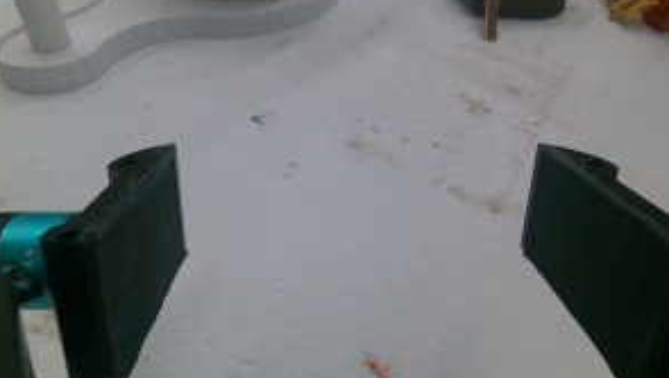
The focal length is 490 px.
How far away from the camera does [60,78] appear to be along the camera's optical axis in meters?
0.248

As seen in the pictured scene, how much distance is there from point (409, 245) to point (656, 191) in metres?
0.124

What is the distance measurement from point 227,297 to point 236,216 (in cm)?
3.9

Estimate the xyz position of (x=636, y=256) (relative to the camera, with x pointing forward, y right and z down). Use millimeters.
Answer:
(79, 47, 10)

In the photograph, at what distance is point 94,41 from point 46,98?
0.140 ft

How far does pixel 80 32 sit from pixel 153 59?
43 millimetres

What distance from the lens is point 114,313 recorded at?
0.074m

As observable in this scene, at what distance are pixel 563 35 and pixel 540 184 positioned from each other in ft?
0.904

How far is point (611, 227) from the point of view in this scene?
0.277 feet

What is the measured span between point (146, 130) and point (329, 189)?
9.6 centimetres

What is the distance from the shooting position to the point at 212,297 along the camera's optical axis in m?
0.171

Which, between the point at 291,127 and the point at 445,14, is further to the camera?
the point at 445,14

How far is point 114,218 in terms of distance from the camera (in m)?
0.074

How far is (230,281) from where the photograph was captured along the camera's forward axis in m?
0.176

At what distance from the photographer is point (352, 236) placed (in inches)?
7.72

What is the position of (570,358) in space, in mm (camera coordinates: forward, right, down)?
(167, 77, 56)

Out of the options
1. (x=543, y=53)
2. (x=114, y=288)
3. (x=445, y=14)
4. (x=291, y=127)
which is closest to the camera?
(x=114, y=288)

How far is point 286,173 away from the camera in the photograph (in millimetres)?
220

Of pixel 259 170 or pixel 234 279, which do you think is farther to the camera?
pixel 259 170

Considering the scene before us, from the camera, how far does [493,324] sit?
0.567ft

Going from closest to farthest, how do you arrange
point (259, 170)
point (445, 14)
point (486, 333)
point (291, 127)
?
point (486, 333)
point (259, 170)
point (291, 127)
point (445, 14)

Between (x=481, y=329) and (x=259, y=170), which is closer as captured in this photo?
(x=481, y=329)

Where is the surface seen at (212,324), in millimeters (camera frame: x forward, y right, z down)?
(164, -41, 45)
